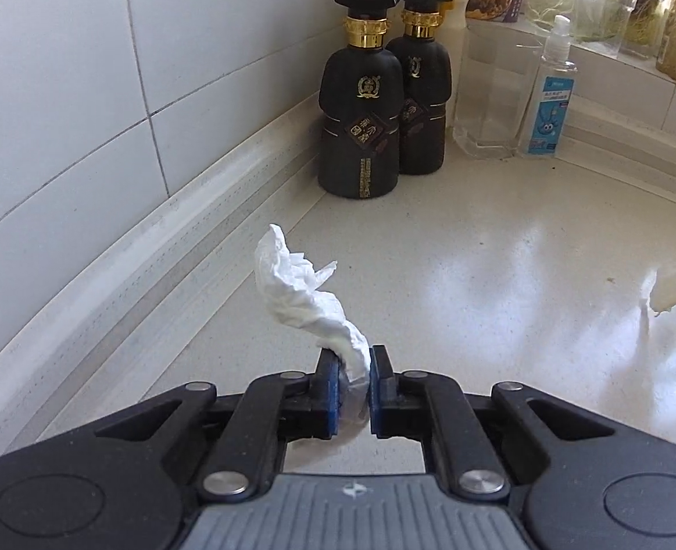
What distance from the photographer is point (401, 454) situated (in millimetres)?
173

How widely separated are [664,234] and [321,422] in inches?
13.45

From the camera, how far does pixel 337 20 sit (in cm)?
27.8

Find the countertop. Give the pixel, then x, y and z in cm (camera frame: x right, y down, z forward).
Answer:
(531, 302), at (11.3, 1.7, 23.4)

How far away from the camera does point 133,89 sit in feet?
0.517

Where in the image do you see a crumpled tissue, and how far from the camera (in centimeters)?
(306,291), 12.2 centimeters

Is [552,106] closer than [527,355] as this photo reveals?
No

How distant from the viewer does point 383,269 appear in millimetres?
254

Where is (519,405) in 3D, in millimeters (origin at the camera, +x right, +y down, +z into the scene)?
(37, 27, 80)

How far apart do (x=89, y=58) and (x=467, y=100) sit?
12.21 inches

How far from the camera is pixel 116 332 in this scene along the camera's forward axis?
184mm

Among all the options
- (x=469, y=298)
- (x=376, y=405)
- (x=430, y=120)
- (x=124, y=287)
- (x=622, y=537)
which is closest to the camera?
(x=622, y=537)

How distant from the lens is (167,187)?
20.0cm

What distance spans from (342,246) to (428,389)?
181 mm

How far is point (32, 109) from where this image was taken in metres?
0.117

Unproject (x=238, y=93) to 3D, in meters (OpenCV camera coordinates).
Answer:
(-0.057, -0.101, 0.221)

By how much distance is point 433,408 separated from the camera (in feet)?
0.276

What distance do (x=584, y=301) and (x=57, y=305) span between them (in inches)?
11.11

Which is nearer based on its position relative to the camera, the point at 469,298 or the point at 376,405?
the point at 376,405
